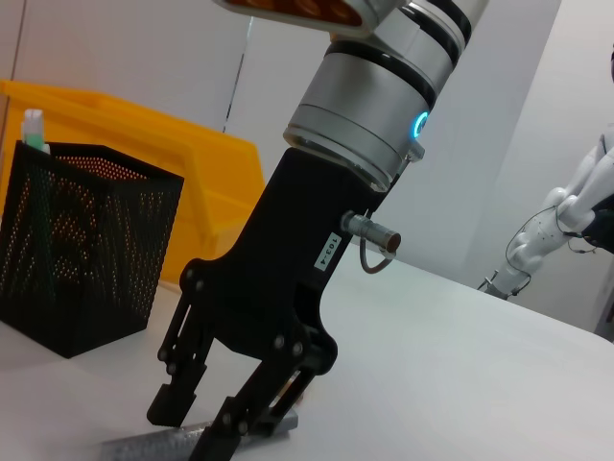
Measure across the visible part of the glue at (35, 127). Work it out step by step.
Physical span ≈ 2.2 cm
Edge pixels: (35, 109), (35, 148)
Apparent span = 148 − 109 = 39 px
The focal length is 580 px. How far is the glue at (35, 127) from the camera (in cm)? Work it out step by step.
Depth = focal length × physical span ÷ apparent span = 580 × 2.2 ÷ 39 = 32.7 cm
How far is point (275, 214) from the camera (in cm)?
25.3
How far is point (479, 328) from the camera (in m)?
0.626
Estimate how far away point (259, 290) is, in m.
0.252
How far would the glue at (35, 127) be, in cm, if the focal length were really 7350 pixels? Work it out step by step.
Depth = focal length × physical span ÷ apparent span = 7350 × 2.2 ÷ 39 = 414.6 cm
